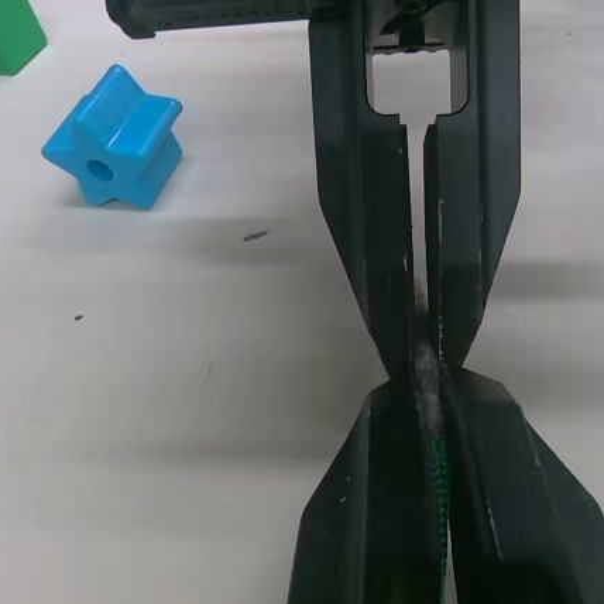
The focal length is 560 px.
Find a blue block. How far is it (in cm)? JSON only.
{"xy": [117, 144], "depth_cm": 15.2}
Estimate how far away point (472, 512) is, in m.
0.063
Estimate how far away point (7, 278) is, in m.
0.152
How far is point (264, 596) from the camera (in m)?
0.098
